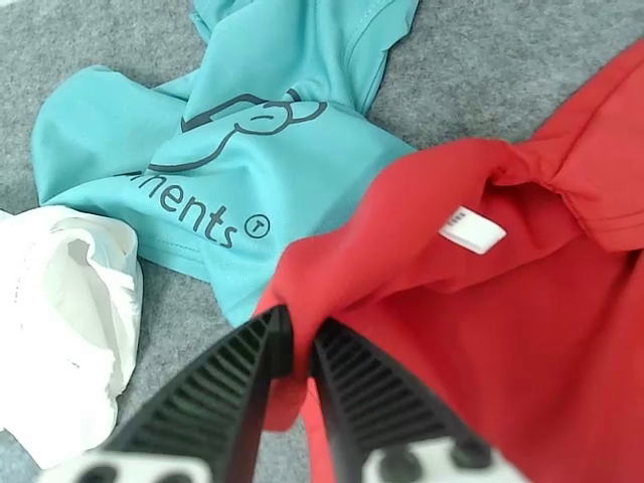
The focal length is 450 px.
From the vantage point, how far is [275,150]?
0.21 metres

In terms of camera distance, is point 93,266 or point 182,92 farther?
point 182,92

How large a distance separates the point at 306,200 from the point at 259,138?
0.04 metres

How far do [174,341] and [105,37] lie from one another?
201 mm

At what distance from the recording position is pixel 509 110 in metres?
0.24

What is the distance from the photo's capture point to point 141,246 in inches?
9.88

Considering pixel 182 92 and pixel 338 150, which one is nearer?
pixel 338 150

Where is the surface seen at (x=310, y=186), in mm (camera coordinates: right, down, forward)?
(-4, -25, 200)

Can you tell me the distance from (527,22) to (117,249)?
248 mm

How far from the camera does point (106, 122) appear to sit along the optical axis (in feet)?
0.85

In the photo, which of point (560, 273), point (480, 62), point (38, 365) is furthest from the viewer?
point (480, 62)

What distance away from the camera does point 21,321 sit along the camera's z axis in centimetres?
20.4

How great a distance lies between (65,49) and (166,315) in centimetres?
19.1

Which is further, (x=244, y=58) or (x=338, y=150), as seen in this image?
(x=244, y=58)

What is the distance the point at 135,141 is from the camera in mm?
259

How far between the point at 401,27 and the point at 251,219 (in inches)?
5.22

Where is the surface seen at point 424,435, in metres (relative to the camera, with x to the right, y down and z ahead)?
(0.018, 0.034, 0.081)

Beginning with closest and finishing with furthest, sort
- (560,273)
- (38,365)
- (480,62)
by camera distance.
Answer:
(560,273)
(38,365)
(480,62)

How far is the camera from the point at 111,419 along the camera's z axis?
9.38 inches

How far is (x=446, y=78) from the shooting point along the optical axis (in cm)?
25.2

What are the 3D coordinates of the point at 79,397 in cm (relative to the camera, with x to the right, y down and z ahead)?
(-12.1, 7.8, 23.0)

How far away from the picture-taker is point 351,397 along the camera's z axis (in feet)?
0.31

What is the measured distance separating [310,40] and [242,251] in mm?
124
